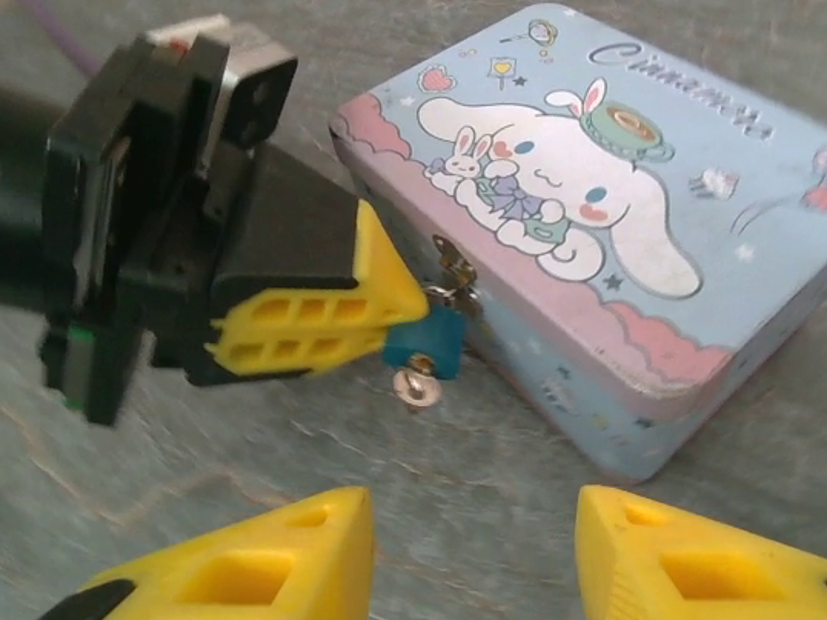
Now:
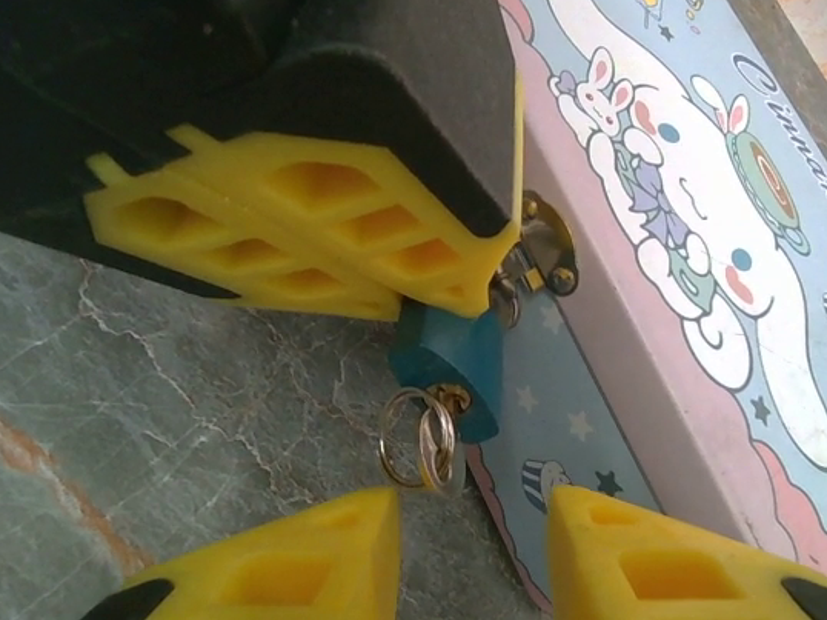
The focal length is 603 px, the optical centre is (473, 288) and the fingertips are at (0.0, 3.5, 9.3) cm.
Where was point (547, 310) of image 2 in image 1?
[482, 291]
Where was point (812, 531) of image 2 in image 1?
[665, 340]
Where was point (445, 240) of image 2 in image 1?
[343, 299]
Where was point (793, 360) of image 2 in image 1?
[651, 238]
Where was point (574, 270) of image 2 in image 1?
[468, 263]
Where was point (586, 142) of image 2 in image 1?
[453, 191]
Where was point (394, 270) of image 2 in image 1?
[349, 320]
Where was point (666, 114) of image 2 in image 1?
[521, 136]
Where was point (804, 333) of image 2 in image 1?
[664, 215]
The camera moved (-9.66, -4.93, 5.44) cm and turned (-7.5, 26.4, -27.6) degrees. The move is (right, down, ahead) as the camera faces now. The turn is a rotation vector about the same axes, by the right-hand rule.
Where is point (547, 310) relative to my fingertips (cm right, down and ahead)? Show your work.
Same point in image 1: (482, 291)
Lens distortion: small
With the camera's turn undone = (482, 291) rotated by (7.5, -26.4, 27.6) degrees = (213, 142)
Parallax in x = 213 - 547 = -334 px
Pixels from centre = 213 - 473 = -260 px
Depth = (focal length · move right - pixels from centre · move ahead) / parallax = (603 · (-9.66) - (-260) · 5.44) / (-334) = (-5824.98 - (-1414.4)) / (-334) = -4410.58 / (-334) = 13.2 cm
Right of the camera = (x - centre x) · depth / focal length = (547 - 473) · 13.2 / 603 = 1.6 cm
Down from the camera = (y - centre y) · depth / focal length = (310 - 288) · 13.2 / 603 = 0.5 cm
From the fingertips = (right, down, depth) - fingertips = (1.6, 0.5, 13.2) - (0.0, 3.5, 9.3) = (1.6, -3.0, 3.9) cm
Between the fingers? no
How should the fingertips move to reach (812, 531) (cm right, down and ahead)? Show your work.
Same point in image 1: (665, 340)
Lens distortion: small
With the camera's turn undone = (665, 340) rotated by (7.5, -26.4, 27.6) degrees = (365, 277)
Parallax in x = 365 - 812 = -447 px
Pixels from centre = 365 - 473 = -108 px
Depth = (focal length · move right - pixels from centre · move ahead) / parallax = (603 · (-9.66) - (-108) · 5.44) / (-447) = (-5824.98 - (-587.52)) / (-447) = -5237.46 / (-447) = 11.7 cm
Right of the camera = (x - centre x) · depth / focal length = (812 - 473) · 11.7 / 603 = 6.6 cm
Down from the camera = (y - centre y) · depth / focal length = (531 - 288) · 11.7 / 603 = 4.7 cm
From the fingertips = (right, down, depth) - fingertips = (6.6, 4.7, 11.7) - (0.0, 3.5, 9.3) = (6.6, 1.2, 2.4) cm
Between the fingers? no
